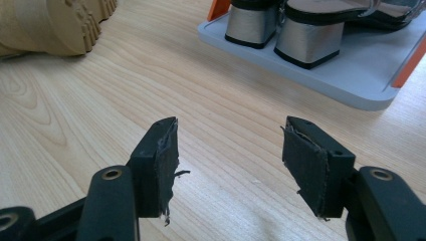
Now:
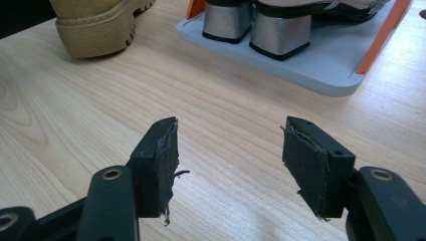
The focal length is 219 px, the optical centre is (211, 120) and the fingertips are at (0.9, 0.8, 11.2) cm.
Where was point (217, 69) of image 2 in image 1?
[240, 75]
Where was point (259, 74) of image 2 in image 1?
[284, 82]
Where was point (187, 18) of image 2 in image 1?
[208, 20]
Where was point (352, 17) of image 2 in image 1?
[385, 25]
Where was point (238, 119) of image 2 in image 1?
[262, 130]
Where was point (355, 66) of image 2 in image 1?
[389, 79]
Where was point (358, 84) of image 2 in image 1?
[393, 99]
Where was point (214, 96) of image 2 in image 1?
[237, 104]
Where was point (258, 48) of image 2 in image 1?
[284, 55]
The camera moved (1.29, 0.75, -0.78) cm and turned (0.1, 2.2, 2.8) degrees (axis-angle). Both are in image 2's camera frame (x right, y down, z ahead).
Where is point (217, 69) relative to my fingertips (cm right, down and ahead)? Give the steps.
In image 1: (240, 75)
Lens distortion: small
With the camera's turn undone = (240, 75) rotated by (-0.1, -2.2, -2.8) degrees = (229, 74)
Parallax in x = 229 - 217 = 12 px
Pixels from centre = 229 - 211 = 18 px
Depth = (focal length * move right - pixels from centre * move ahead) / parallax = (219 * 1.29 - 18 * (-0.78)) / 12 = (282.51 - (-14.04)) / 12 = 296.55 / 12 = 24.7 cm
Right of the camera = (x - centre x) * depth / focal length = (217 - 211) * 24.7 / 219 = 0.7 cm
Down from the camera = (y - centre y) * depth / focal length = (69 - 120) * 24.7 / 219 = -5.8 cm
From the fingertips = (right, down, depth) - fingertips = (0.7, -5.8, 24.7) - (0.9, 0.8, 11.2) = (-0.2, -6.6, 13.5) cm
Would closing now pinch that exact spot? no
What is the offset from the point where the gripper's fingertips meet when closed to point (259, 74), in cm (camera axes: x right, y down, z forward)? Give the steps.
In image 1: (284, 82)
Lens distortion: small
With the camera's turn undone = (284, 82) rotated by (-0.1, -2.2, -2.8) degrees = (273, 80)
Parallax in x = 273 - 259 = 14 px
Pixels from centre = 273 - 211 = 62 px
Depth = (focal length * move right - pixels from centre * move ahead) / parallax = (219 * 1.29 - 62 * (-0.78)) / 14 = (282.51 - (-48.36)) / 14 = 330.87 / 14 = 23.6 cm
Right of the camera = (x - centre x) * depth / focal length = (259 - 211) * 23.6 / 219 = 5.2 cm
Down from the camera = (y - centre y) * depth / focal length = (74 - 120) * 23.6 / 219 = -5.0 cm
From the fingertips = (right, down, depth) - fingertips = (5.2, -5.0, 23.6) - (0.9, 0.8, 11.2) = (4.3, -5.8, 12.4) cm
Would closing now pinch that exact spot? no
